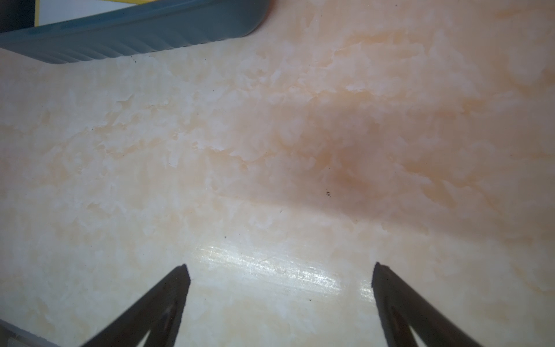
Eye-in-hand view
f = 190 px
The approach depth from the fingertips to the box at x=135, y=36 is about 0.169 m.
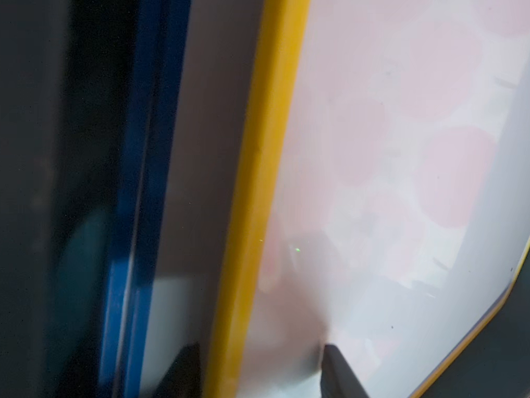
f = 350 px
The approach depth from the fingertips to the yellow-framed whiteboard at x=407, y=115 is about 0.021 m.
